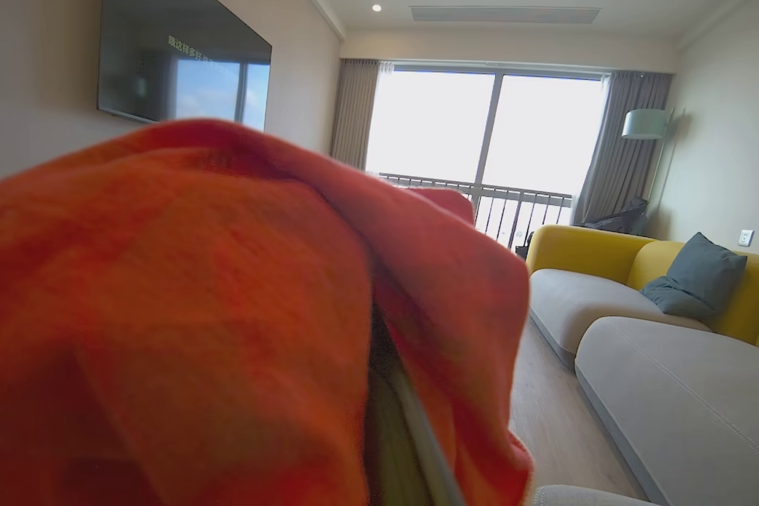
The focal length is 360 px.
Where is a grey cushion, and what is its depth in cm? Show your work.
Position in the image: (694, 272)
Edge pixels: (670, 314), (728, 249)
Size in pixels = √((728 - 670)² + (314 - 249)²) = 87 px
True size ≈ 33.4 cm
Depth = focal length · true size / size in pixels = 360 · 33.4 / 87 = 138.2 cm
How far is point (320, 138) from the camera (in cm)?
349.1
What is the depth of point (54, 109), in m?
1.316
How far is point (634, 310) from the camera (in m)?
1.456
